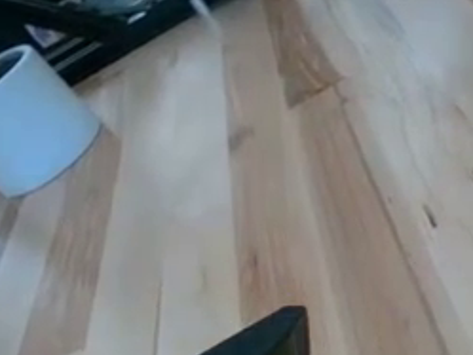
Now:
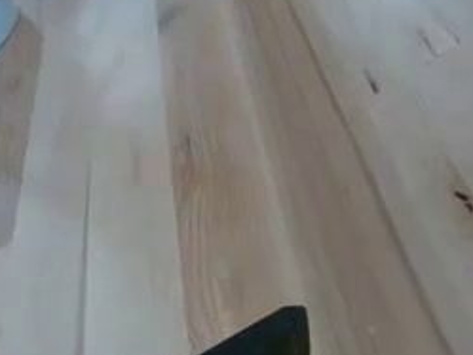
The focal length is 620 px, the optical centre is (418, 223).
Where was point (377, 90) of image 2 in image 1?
[435, 224]
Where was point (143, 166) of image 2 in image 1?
[212, 282]
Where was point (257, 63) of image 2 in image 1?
[321, 189]
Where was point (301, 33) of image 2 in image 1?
[363, 163]
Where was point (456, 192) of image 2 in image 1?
out of view
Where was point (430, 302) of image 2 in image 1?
out of view
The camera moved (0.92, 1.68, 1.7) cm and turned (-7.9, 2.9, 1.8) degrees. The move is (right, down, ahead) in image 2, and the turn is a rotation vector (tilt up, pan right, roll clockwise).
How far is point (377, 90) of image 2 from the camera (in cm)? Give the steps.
Match in image 1: (435, 224)
Lens distortion: small
Corrected for the turn = (435, 224) rotated by (7.9, -2.9, -1.8) degrees = (402, 138)
Disparity in y = 138 − 90 = 48 px
Pixels from centre = 138 − 223 = -85 px
Depth = (focal length × move down − pixels from centre × move ahead) / disparity = (620 × 1.68 − (-85) × 1.7) / 48 = (1041.6 − (-144.5)) / 48 = 1186.1 / 48 = 24.7 cm
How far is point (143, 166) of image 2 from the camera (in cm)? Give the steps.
Match in image 1: (212, 282)
Lens distortion: small
Corrected for the turn = (212, 282) rotated by (7.9, -2.9, -1.8) degrees = (178, 204)
Disparity in y = 204 − 166 = 38 px
Pixels from centre = 204 − 223 = -19 px
Depth = (focal length × move down − pixels from centre × move ahead) / disparity = (620 × 1.68 − (-19) × 1.7) / 38 = (1041.6 − (-32.3)) / 38 = 1073.9 / 38 = 28.3 cm
